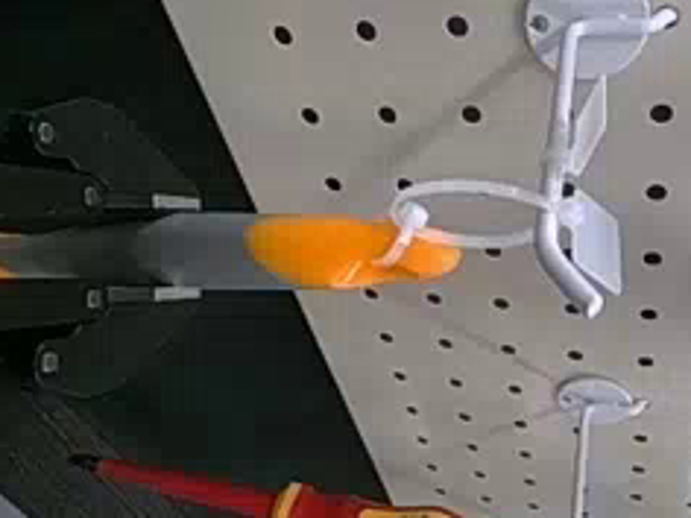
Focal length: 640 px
Say the depth of pixel (587, 13). Report lengths in inches.
6.3 inches.
When you look at this picture and think about how far things are from the camera, which would you say is nearer, pixel (531, 118) or pixel (566, 141)?
Closer: pixel (566, 141)
Estimate how far from the lens pixel (505, 13) is. Report lengths in inches.
Somewhere near 6.8 inches.
Which object lies further away from the lens, pixel (405, 33) or pixel (613, 475)?
Probably pixel (613, 475).
Compute the depth of pixel (229, 80) in camera coordinates. Report lengths in inches.
Its depth is about 8.9 inches.
I want to know how far pixel (531, 118) is from pixel (405, 33). Report lengths in inches.
That's roughly 1.8 inches.
From pixel (566, 141), how far is pixel (505, 13)? Report lengths in inches.
2.6 inches or so.
